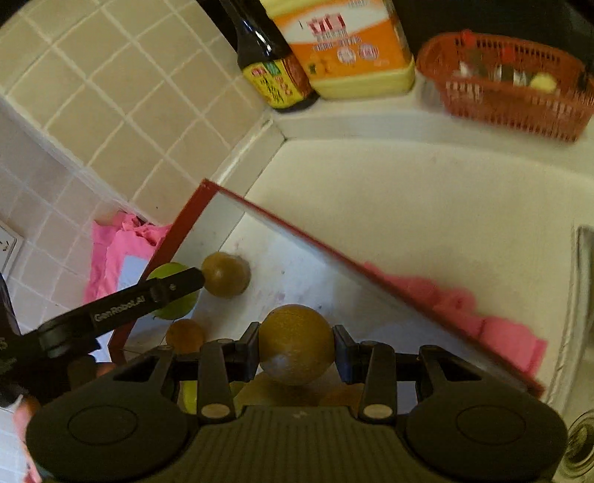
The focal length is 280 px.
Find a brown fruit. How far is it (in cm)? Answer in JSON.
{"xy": [295, 347], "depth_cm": 11.5}
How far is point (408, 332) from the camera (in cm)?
17.2
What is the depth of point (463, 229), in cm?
23.1
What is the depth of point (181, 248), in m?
0.274
